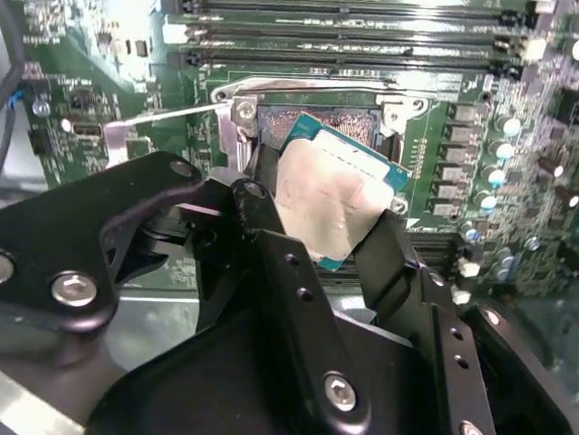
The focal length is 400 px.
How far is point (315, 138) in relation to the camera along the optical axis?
14.0cm

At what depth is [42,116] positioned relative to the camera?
0.20 meters

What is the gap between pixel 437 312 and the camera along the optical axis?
0.10 meters

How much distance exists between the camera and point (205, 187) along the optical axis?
4.66 inches

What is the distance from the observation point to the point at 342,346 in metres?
0.07

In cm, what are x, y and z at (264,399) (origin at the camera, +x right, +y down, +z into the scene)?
(-0.4, 2.9, 6.5)

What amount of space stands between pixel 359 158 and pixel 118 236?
0.292ft

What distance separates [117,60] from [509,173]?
20.4cm

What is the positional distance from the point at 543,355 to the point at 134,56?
0.26 meters

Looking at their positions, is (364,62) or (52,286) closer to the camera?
(52,286)

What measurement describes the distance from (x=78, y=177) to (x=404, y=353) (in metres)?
0.19

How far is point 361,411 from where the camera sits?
0.06 metres

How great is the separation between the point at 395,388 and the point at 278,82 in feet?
0.48

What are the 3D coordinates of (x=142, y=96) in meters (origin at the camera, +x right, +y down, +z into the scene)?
(-0.071, -0.058, 0.193)

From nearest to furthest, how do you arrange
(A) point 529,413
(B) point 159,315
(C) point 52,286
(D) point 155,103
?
(C) point 52,286
(A) point 529,413
(D) point 155,103
(B) point 159,315

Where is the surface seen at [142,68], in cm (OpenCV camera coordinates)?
(-6.8, -6.9, 18.7)

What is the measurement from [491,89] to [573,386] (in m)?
0.15

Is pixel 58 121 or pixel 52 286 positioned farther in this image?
pixel 58 121

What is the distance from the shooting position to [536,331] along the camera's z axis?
0.22 metres

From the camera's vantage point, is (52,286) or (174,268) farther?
(174,268)

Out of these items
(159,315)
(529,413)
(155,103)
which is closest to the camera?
(529,413)

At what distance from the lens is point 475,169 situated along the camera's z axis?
0.21 meters

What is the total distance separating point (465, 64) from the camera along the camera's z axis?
182mm
